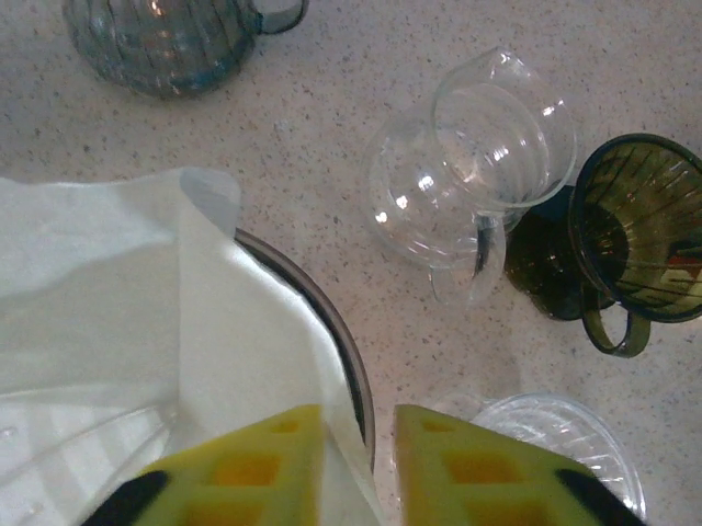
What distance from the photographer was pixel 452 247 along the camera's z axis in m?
0.273

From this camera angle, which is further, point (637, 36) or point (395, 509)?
point (637, 36)

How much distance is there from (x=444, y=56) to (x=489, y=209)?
0.172 meters

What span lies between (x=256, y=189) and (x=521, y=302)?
0.640ft

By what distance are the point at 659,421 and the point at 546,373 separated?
0.316 feet

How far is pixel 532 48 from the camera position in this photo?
1.105 ft

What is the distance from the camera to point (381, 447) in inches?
10.29

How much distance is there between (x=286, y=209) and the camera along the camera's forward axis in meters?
0.274

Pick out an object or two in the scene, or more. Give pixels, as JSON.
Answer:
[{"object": "white paper coffee filter", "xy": [133, 285]}]

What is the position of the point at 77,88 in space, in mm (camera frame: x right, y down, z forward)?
(-168, -110, 259)

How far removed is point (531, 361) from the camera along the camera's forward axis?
0.292m

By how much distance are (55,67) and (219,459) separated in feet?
0.955

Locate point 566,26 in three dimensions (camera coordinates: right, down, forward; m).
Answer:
(0.175, -0.198, 0.348)

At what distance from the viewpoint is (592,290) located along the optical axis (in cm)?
26.7

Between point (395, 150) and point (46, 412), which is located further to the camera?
point (395, 150)

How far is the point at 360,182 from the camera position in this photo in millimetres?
288

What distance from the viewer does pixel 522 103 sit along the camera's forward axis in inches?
8.80

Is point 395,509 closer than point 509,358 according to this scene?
Yes
